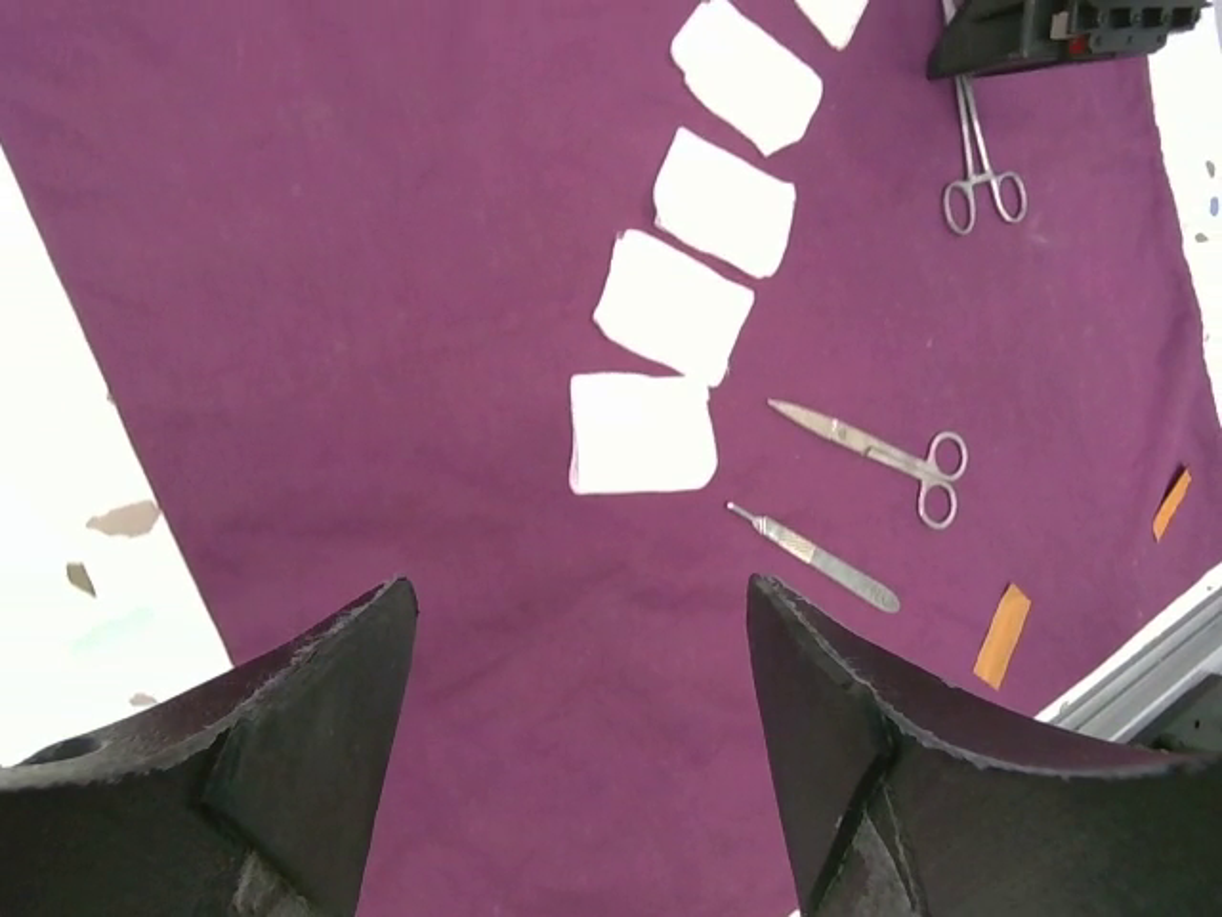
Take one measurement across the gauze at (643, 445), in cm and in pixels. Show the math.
Physical size ≈ 5.0 cm
Edge pixels: (643, 375), (643, 491)
Apparent size = 491 − 375 = 116 px
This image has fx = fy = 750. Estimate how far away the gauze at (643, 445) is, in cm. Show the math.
Distance = focal length × physical size ÷ apparent size = 750 × 5.0 ÷ 116 = 32.3 cm
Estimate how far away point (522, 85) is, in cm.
29.5
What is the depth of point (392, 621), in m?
0.133
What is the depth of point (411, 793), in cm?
27.6
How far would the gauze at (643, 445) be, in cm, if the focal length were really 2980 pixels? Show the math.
Distance = focal length × physical size ÷ apparent size = 2980 × 5.0 ÷ 116 = 128.4 cm
